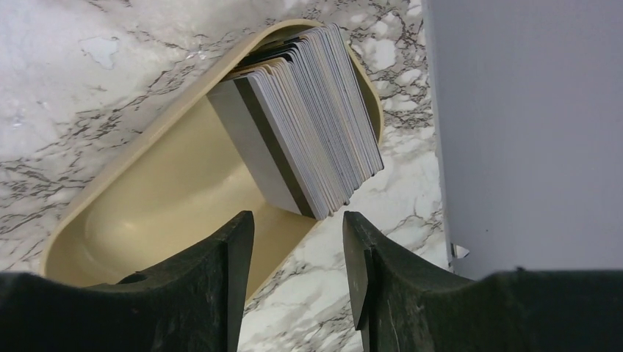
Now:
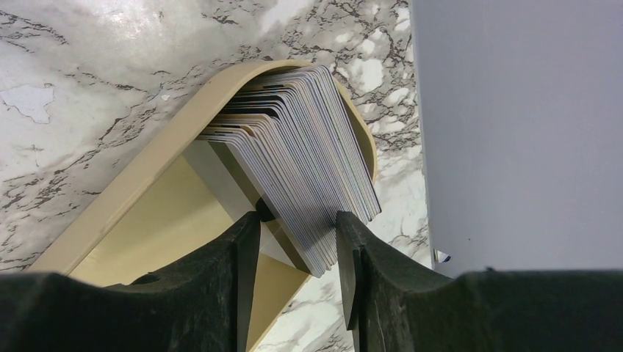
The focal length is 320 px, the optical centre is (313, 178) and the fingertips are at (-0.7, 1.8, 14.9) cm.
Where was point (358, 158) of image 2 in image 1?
[363, 112]
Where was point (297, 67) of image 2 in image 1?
[312, 27]
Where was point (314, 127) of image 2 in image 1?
[324, 75]
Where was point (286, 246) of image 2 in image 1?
[295, 192]
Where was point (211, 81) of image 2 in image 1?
[240, 44]
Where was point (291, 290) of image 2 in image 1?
[299, 235]
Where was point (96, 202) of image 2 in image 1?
[138, 138]
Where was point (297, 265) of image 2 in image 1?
[304, 212]
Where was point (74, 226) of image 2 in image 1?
[118, 159]
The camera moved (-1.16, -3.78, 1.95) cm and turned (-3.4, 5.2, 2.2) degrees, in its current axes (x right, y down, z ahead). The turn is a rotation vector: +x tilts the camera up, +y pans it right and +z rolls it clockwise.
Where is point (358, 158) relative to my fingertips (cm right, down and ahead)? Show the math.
In image 1: (363, 112)
Lens distortion: small
Without the rotation = (363, 112) rotated by (3.4, -5.2, -2.2) degrees = (331, 91)
Shift in y = 91 - 158 = -67 px
Pixels from centre = 91 - 178 = -87 px
Depth = (focal length * move down - pixels from centre * move ahead) / shift = (320 * (-3.78) - (-87) * 1.95) / (-67) = (-1209.6 - (-169.65)) / (-67) = -1039.95 / (-67) = 15.5 cm
Right of the camera = (x - centre x) * depth / focal length = (358 - 313) * 15.5 / 320 = 2.2 cm
Down from the camera = (y - centre y) * depth / focal length = (158 - 178) * 15.5 / 320 = -1.0 cm
Offset = (right, down, depth) - fingertips = (2.2, -1.0, 15.5) - (-0.7, 1.8, 14.9) = (2.9, -2.8, 0.6) cm
Between the fingers? no
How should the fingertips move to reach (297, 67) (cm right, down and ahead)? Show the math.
In image 1: (312, 27)
Lens distortion: small
Without the rotation = (312, 27) rotated by (3.4, -5.2, -2.2) degrees = (276, 3)
Shift in y = 3 - 67 = -64 px
Pixels from centre = 3 - 178 = -175 px
Depth = (focal length * move down - pixels from centre * move ahead) / shift = (320 * (-3.78) - (-175) * 1.95) / (-64) = (-1209.6 - (-341.25)) / (-64) = -868.35 / (-64) = 13.6 cm
Right of the camera = (x - centre x) * depth / focal length = (297 - 313) * 13.6 / 320 = -0.7 cm
Down from the camera = (y - centre y) * depth / focal length = (67 - 178) * 13.6 / 320 = -4.7 cm
Offset = (right, down, depth) - fingertips = (-0.7, -4.7, 13.6) - (-0.7, 1.8, 14.9) = (0.0, -6.5, -1.3) cm
Between the fingers? no
